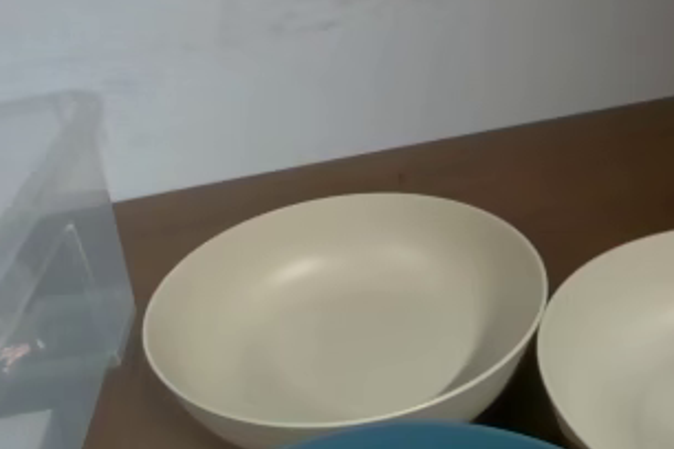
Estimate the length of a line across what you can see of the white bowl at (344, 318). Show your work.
True span ~ 19.8 cm
Edge pixels: (146, 346), (547, 288)
Apparent span = sqrt((547 - 146)**2 + (346 - 288)**2) = 405 px
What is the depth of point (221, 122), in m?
0.596
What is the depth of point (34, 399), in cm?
30.4
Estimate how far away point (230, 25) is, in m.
0.556
